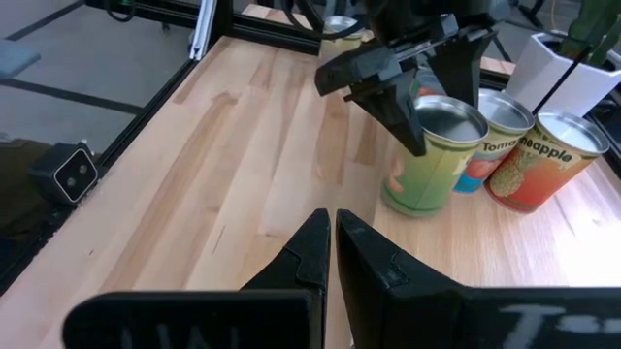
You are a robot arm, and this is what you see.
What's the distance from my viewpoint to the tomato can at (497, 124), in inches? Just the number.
11.6
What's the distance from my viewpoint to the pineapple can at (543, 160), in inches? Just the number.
12.2
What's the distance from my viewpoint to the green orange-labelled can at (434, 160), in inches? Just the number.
10.7
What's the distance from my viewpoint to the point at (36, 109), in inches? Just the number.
59.3
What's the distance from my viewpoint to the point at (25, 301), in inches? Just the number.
10.3
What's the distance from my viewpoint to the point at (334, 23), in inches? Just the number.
20.2
